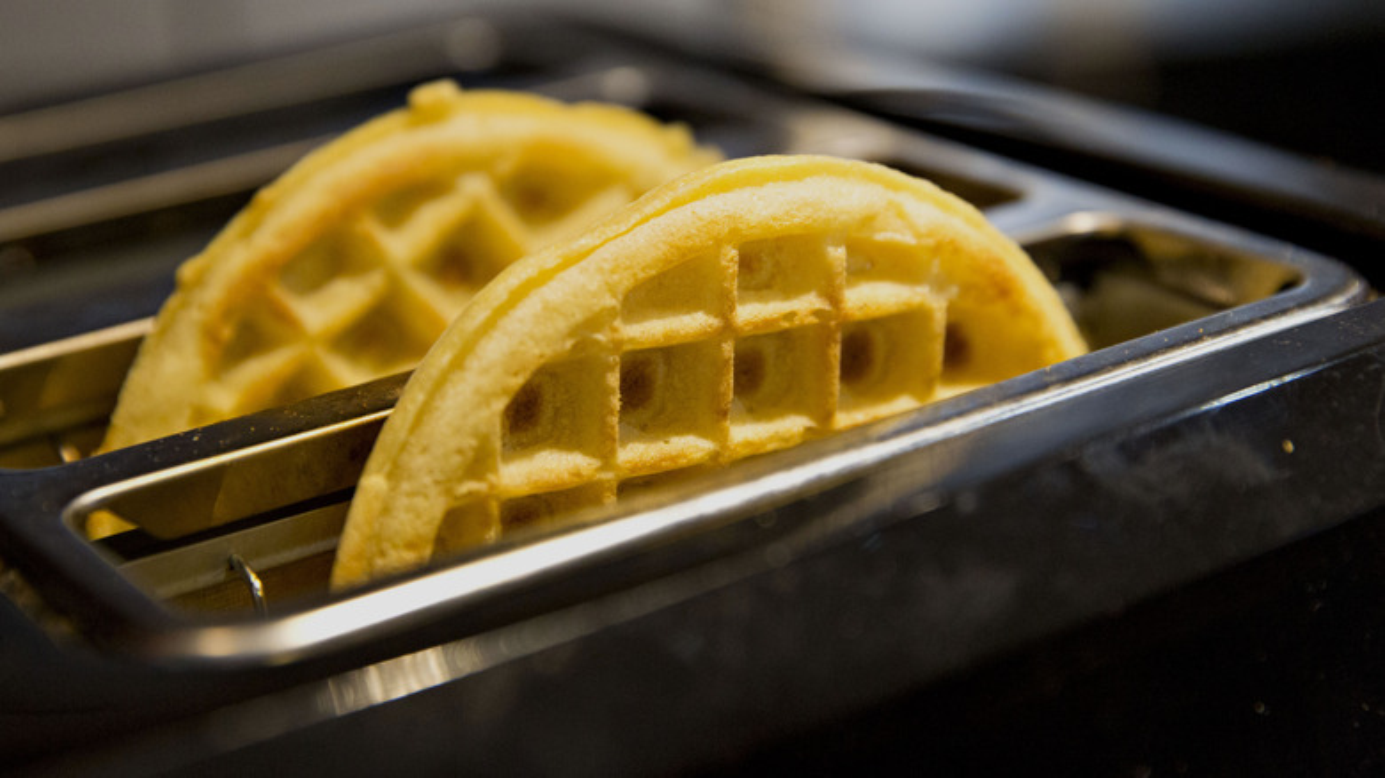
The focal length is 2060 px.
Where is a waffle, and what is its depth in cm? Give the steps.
Position in the image: (695, 349)
Opposite edges: (364, 471), (1004, 237)
Apparent size = √((1004 - 364)² + (471 - 237)²) = 681 px
Real size ≈ 9.0 cm
Depth = focal length × real size / apparent size = 2060 × 9.0 / 681 = 27.2 cm
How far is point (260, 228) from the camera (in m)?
0.316
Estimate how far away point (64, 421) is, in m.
0.326
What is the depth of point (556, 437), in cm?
26.9
